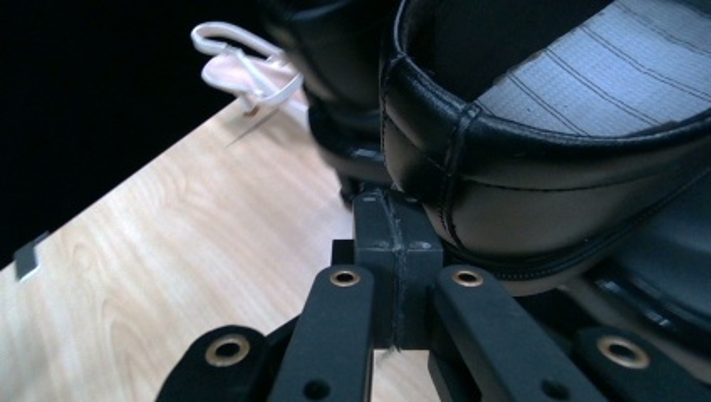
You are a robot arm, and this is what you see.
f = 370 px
what is distance of the black leather shoe near 537,180 to the camera
(in centimetres) A rough figure will do.

7cm.

Which is closest to the camera between the spot at pixel 203,228 and the spot at pixel 415,195?

The spot at pixel 415,195.

Report the depth value at the spot at pixel 596,178. (in centimetres) A rough figure will do.

7cm.

For this image, is the spot at pixel 113,379 less than 69cm away from the camera? Write 1 for yes and 0 for no.

1

What's the z-distance of the spot at pixel 423,175 from the camera? (in centimetres) A rough figure will do.

9cm.

Say the depth of the spot at pixel 267,67. (in centimetres) A rough figure will do.

40cm.

Work out how far the spot at pixel 306,129 is from the camera's viewpoint. (in centimetres) A rough figure will do.

40cm.

